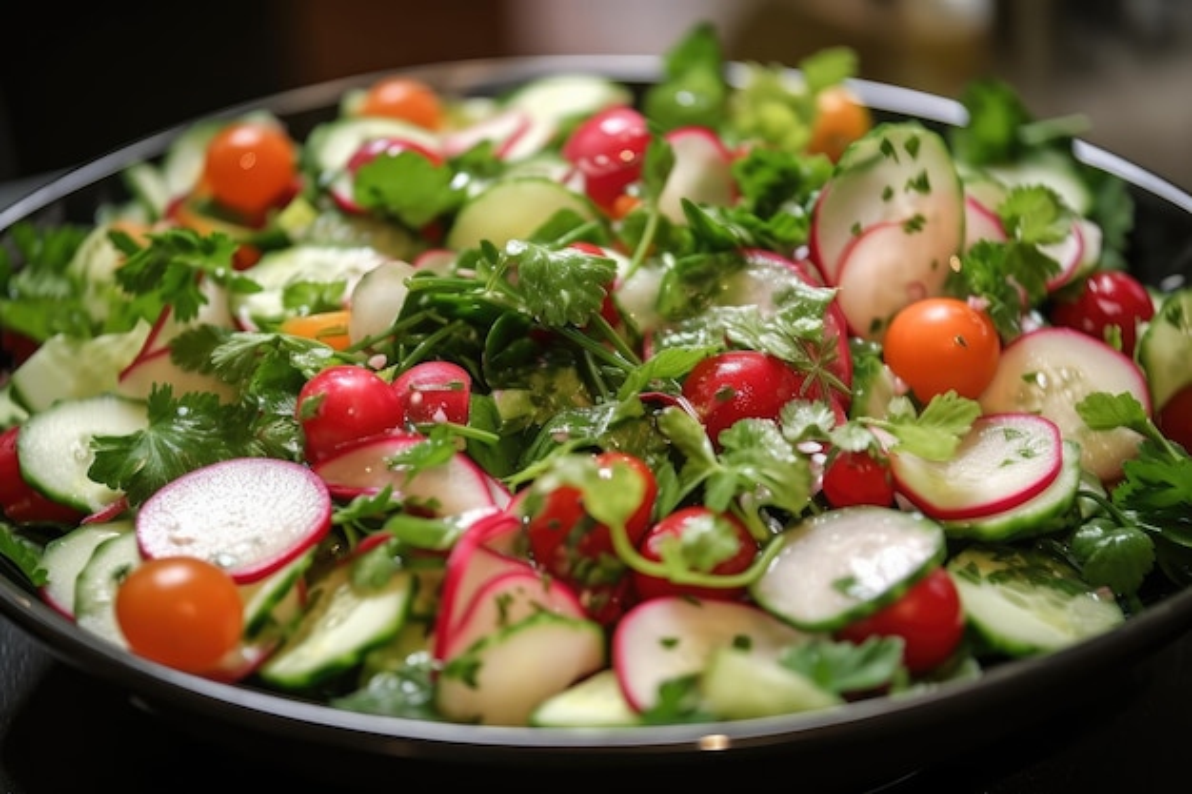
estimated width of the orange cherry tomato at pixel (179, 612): 0.024 meters
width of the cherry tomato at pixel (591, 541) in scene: 0.021 meters
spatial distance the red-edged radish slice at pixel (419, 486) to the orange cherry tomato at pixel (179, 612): 0.056 meters
